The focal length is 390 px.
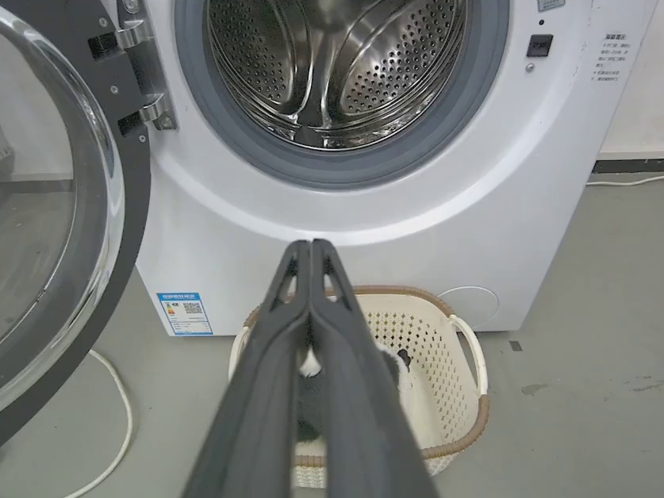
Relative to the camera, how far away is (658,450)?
1.760 feet

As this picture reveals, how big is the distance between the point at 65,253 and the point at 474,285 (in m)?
0.52

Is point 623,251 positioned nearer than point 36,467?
No

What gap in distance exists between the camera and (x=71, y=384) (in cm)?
62.8

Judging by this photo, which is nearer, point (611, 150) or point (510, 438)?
point (510, 438)

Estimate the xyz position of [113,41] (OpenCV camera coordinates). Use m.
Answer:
(-0.203, -0.194, 0.351)

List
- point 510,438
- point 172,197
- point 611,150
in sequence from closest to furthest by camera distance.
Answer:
point 172,197 < point 510,438 < point 611,150

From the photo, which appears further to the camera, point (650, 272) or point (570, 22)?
point (650, 272)

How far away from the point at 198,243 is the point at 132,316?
325 millimetres

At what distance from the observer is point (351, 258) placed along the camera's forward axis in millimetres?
540

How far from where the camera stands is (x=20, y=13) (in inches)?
10.03

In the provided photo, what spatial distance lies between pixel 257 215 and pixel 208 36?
8.47 inches

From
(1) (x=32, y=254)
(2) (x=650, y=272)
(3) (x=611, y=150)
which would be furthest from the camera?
(3) (x=611, y=150)

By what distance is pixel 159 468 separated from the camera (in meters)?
0.53

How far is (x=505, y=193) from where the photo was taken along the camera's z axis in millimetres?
483

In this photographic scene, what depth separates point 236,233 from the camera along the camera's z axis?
516mm

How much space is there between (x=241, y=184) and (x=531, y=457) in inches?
21.71

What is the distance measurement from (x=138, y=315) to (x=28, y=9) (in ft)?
1.93

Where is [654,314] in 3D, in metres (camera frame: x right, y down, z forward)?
(0.608, 0.124, 0.718)

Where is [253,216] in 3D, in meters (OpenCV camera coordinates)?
(-0.105, -0.045, 0.516)

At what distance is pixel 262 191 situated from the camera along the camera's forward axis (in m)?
0.50

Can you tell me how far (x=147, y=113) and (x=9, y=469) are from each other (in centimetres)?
55.5

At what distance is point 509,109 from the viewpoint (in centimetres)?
43.7
